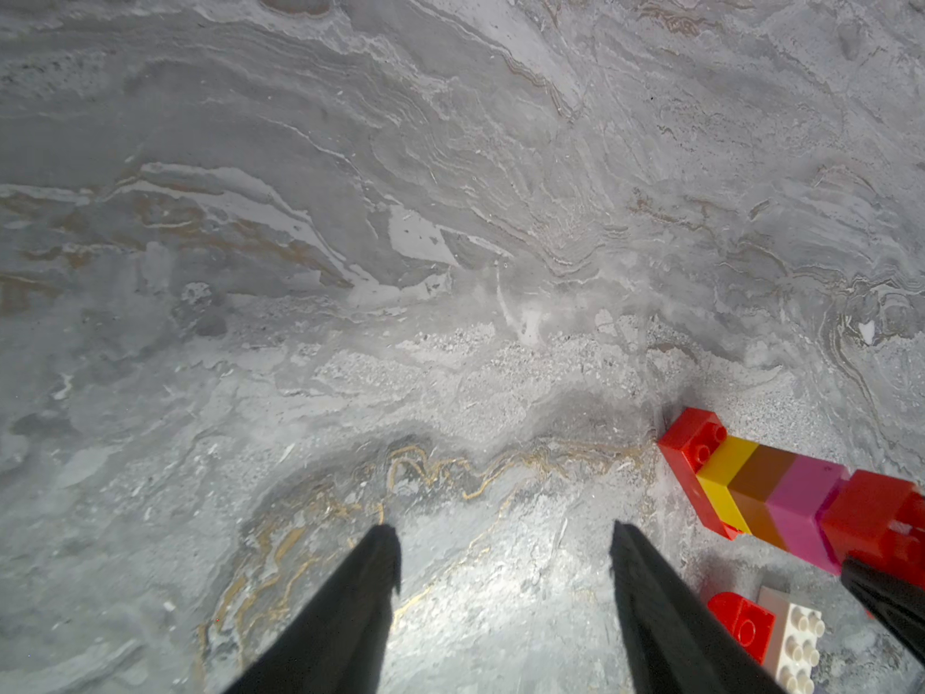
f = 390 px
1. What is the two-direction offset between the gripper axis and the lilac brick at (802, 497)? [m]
right 0.129 meters; down 0.049 meters
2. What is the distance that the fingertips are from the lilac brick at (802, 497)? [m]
0.149 meters
